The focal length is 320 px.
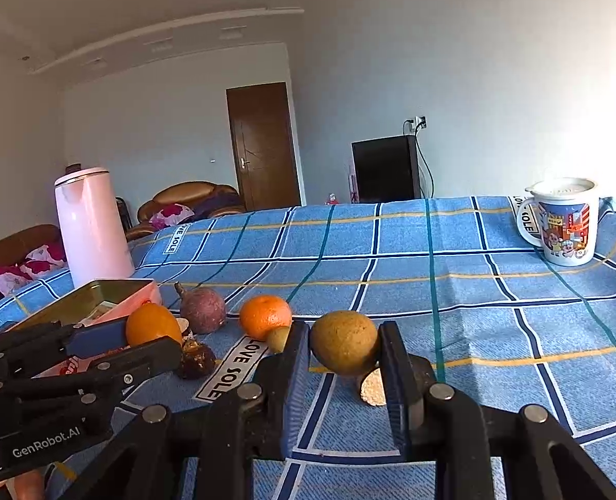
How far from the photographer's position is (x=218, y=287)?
417 millimetres

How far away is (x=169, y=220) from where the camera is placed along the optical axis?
134.48 inches

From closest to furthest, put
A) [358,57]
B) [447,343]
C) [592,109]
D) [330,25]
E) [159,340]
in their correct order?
[159,340], [447,343], [592,109], [358,57], [330,25]

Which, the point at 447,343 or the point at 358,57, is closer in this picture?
the point at 447,343

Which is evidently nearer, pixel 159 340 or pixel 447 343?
pixel 159 340

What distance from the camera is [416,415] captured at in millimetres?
68

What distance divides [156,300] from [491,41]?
4.892ft

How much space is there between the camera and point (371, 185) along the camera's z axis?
6.919 ft

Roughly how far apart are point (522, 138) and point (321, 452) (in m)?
1.339

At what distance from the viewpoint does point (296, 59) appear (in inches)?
146.99

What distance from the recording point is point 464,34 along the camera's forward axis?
1105 millimetres

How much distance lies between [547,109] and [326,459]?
1.289m

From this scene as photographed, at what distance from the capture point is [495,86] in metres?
1.057

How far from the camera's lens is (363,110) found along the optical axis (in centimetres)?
232.7

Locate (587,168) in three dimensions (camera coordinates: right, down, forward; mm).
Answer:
(949, -286, 748)

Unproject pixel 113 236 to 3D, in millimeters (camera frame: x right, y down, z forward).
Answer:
(-363, -25, 512)

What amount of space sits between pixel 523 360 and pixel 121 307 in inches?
14.21

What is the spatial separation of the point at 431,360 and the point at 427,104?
172.5 centimetres

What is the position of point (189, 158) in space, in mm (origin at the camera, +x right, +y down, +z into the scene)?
(-1678, -1269, 4101)

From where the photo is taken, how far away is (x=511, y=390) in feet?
0.509

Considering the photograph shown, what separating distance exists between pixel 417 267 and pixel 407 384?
320 mm

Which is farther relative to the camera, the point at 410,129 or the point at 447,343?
the point at 410,129

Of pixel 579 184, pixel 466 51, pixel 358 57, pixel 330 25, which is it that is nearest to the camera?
pixel 579 184
